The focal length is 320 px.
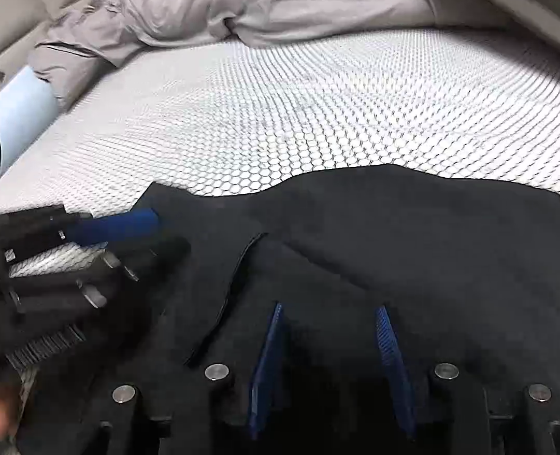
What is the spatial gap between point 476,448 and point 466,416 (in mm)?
10

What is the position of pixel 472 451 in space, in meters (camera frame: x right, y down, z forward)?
(0.036, 0.045, 0.042)

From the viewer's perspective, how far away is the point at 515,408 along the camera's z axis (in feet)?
0.174

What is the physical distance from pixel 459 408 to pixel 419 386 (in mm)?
13

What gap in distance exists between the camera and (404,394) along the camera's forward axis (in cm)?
6.6

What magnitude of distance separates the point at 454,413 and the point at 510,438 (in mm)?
20

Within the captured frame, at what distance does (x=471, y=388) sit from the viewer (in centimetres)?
6.1

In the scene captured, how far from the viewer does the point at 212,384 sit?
73 mm

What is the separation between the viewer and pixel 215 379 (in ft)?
0.246

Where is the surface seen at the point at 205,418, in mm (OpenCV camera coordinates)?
(-18, 43, 61)

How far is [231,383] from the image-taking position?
7.5 centimetres

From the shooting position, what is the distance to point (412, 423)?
0.057 metres

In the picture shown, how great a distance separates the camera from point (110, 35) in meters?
0.592
